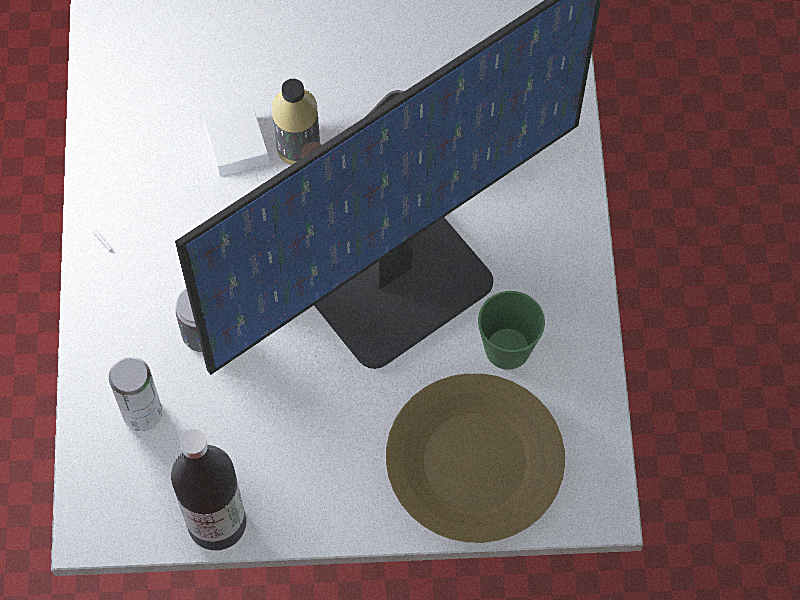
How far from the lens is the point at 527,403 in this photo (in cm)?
239.7

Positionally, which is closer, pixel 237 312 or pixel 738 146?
pixel 237 312

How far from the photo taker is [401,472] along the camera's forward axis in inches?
92.89

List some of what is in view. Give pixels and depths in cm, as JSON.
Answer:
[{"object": "monitor", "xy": [390, 200], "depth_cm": 223.4}, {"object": "can", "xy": [135, 393], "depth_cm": 228.0}]

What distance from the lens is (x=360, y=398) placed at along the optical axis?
7.935 feet

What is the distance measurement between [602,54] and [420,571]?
1135 mm

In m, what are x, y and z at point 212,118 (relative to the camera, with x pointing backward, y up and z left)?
(-2.559, 0.253, 0.262)

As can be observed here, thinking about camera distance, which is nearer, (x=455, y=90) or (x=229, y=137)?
(x=455, y=90)

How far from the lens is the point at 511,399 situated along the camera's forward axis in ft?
7.882

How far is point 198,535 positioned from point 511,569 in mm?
1083

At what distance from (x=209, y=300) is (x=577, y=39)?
0.547 meters

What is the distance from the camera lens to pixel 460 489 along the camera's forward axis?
236.2 centimetres

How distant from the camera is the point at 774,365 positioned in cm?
341.7

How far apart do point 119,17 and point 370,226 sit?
0.637 meters

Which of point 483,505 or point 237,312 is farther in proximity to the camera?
point 483,505

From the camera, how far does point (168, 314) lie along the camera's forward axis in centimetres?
246.8

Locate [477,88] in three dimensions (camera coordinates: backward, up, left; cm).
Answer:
(-214.3, 24.7, -9.1)

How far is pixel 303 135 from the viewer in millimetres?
2487
